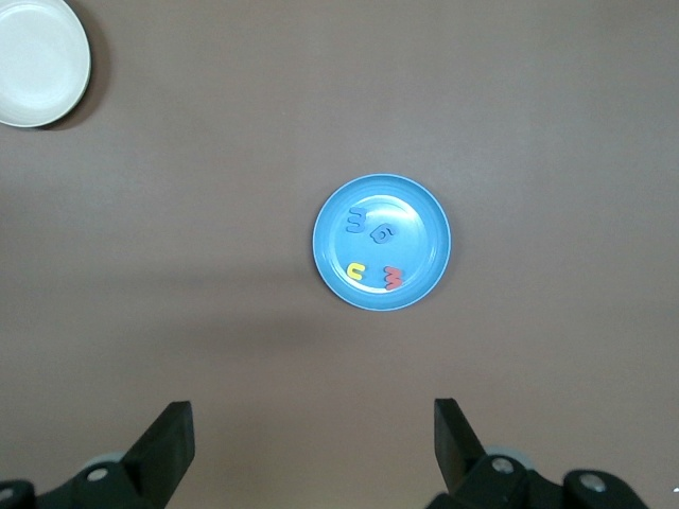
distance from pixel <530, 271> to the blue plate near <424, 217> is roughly 17.9 cm
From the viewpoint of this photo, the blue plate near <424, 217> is 59.5 cm away.
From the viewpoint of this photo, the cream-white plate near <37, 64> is 59.9 cm away.
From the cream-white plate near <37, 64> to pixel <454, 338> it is 74.2 cm.
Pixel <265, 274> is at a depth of 62.4 cm.
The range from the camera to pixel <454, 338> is 62.3 cm.
